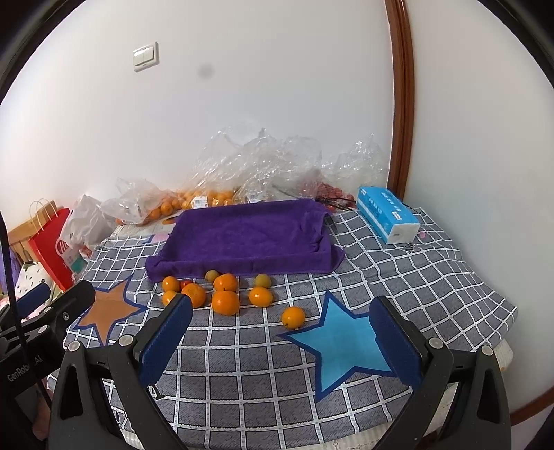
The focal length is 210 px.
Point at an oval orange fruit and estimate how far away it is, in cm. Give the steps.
Position in the image: (225, 303)
Endpoints: (225, 290), (225, 315)
Span in pixels = 315 - 290 = 25 px
Physical span ≈ 3.6 cm
Distance = focal length · physical span / span in pixels = 210 · 3.6 / 25 = 30.2 cm
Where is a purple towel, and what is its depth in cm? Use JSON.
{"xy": [272, 238], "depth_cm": 45.7}
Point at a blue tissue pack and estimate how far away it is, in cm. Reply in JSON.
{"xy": [385, 213], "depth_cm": 40.7}
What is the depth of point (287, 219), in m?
0.514
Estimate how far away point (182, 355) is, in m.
0.242
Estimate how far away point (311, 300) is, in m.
0.323
